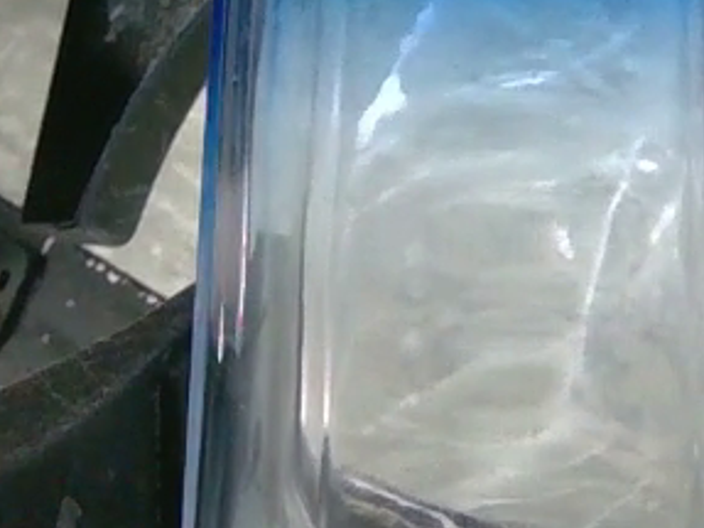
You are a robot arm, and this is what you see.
From the viewpoint of this photo, the point at (396,362) is 11 centimetres away.
The depth of the point at (435,158) is 11 centimetres.
As for the point at (6,20) and the point at (234,62), the farther away is the point at (6,20).
Seen from the camera, the point at (459,236) lies at a depth of 11 centimetres.
From where the picture was taken, the point at (256,509) is about 11 centimetres away.
The straight-line distance between the point at (6,20) and the point at (459,236) is 49 centimetres.
The point at (334,190) lies at roughly 11 centimetres from the camera.
The 3D distance between the point at (334,190) and the point at (256,509) comes to 3 centimetres.
